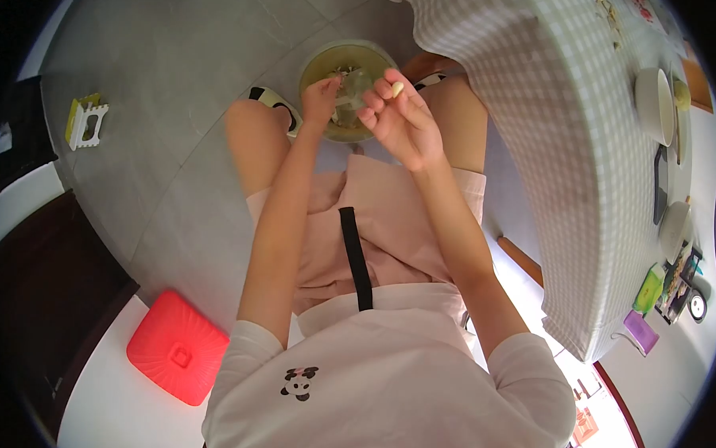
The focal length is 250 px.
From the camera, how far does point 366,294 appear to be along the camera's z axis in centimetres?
36.2

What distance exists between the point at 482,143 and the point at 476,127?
3.3cm

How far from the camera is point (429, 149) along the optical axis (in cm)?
26.2

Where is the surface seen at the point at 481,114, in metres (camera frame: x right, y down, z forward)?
(0.210, -0.189, 0.351)

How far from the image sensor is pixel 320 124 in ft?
1.202

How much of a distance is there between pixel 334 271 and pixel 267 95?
2.090ft

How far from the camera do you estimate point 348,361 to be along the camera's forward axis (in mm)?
222

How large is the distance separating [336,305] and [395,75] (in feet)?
1.055

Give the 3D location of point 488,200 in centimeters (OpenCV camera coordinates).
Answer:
(61.2, -11.2, 102.6)

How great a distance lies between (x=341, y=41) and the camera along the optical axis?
47.3 centimetres

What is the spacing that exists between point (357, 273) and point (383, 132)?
0.212m

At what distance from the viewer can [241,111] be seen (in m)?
0.327

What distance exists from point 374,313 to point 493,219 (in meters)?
0.934

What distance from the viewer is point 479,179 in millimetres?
369

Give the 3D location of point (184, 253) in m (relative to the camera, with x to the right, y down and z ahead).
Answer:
(-0.802, 0.132, 0.920)

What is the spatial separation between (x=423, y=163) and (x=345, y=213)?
0.548 ft

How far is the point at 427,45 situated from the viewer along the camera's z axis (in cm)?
28.1

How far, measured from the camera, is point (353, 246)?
387 millimetres
